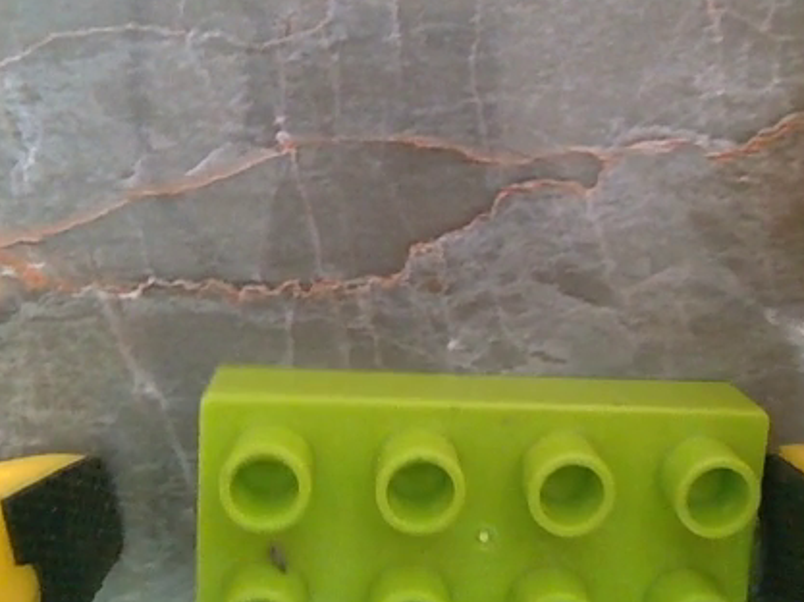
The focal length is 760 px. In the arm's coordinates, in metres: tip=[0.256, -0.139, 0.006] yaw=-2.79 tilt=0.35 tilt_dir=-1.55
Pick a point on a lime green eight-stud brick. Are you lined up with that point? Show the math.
Lime green eight-stud brick: pixel (482, 508)
Going straight down, the gripper lands at: (424, 481)
Error right in the image: about 0.006 m
Error up in the image: about 0.002 m
Image right, in the arm's axes = (cos(yaw), sin(yaw)) = (cos(-2.79), sin(-2.79)) = (-0.939, -0.344)
Image up, in the arm's axes = (-sin(yaw), cos(yaw)) = (0.344, -0.939)
Move = error right * image right + error up * image up = 0.006 * (-0.939, -0.344) + 0.002 * (0.344, -0.939) = (-0.005, -0.004) m
New position = tip + move = (0.256, -0.139) + (-0.005, -0.004) = (0.251, -0.143) m
Length of the move = sqrt((-0.005)^2 + (-0.004)^2) = 0.006 m
Lined up (within 0.02 m)? 0.006 < 0.02, so yes
